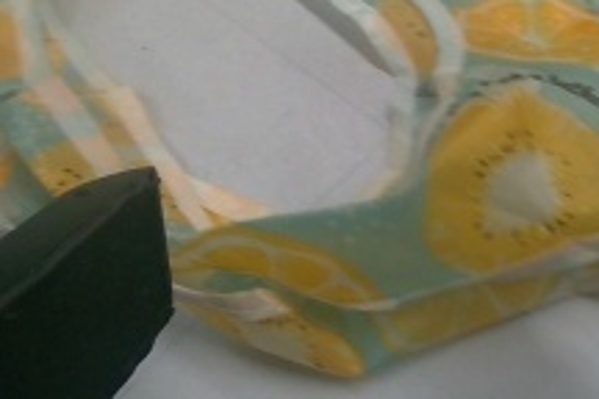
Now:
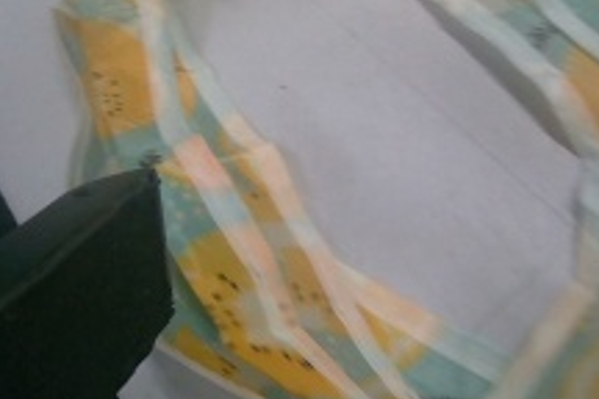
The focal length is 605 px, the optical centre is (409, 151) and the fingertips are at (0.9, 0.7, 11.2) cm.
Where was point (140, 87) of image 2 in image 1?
[8, 53]
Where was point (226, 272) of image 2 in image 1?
[71, 168]
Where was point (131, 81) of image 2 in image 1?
[0, 48]
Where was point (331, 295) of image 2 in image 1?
[176, 196]
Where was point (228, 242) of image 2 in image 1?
[77, 148]
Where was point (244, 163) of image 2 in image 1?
[100, 101]
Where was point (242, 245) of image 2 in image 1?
[91, 151]
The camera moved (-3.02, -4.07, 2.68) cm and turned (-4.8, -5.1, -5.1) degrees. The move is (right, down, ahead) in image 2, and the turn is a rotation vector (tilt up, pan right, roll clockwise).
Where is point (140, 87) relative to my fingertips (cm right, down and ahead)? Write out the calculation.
Same point in image 1: (8, 53)
Lens distortion: small
Corrected for the turn = (8, 53) rotated by (4.8, 5.1, 5.1) degrees = (87, -25)
Shift in y = -25 - 87 = -112 px
Pixels from centre = -25 - 151 = -176 px
Depth = (focal length · move down - pixels from centre · move ahead) / shift = (605 · (-4.07) - (-176) · 2.68) / (-112) = (-2462.35 - (-471.68)) / (-112) = -1990.67 / (-112) = 17.8 cm
Right of the camera = (x - centre x) · depth / focal length = (140 - 409) · 17.8 / 605 = -7.9 cm
Down from the camera = (y - centre y) · depth / focal length = (87 - 151) · 17.8 / 605 = -1.9 cm
Offset = (right, down, depth) - fingertips = (-7.9, -1.9, 17.8) - (0.9, 0.7, 11.2) = (-8.8, -2.6, 6.6) cm
Would closing now pinch that exact spot? no
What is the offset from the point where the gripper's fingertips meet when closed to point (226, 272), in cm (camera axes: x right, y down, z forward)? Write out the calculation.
Same point in image 1: (71, 168)
Lens distortion: small
Corrected for the turn = (71, 168) rotated by (4.8, 5.1, 5.1) degrees = (140, 91)
Shift in y = 91 - 272 = -181 px
Pixels from centre = 91 - 151 = -60 px
Depth = (focal length · move down - pixels from centre · move ahead) / shift = (605 · (-4.07) - (-60) · 2.68) / (-181) = (-2462.35 - (-160.8)) / (-181) = -2301.55 / (-181) = 12.7 cm
Right of the camera = (x - centre x) · depth / focal length = (226 - 409) · 12.7 / 605 = -3.8 cm
Down from the camera = (y - centre y) · depth / focal length = (272 - 151) · 12.7 / 605 = 2.5 cm
Offset = (right, down, depth) - fingertips = (-3.8, 2.5, 12.7) - (0.9, 0.7, 11.2) = (-4.7, 1.8, 1.5) cm
Would closing now pinch that exact spot? no
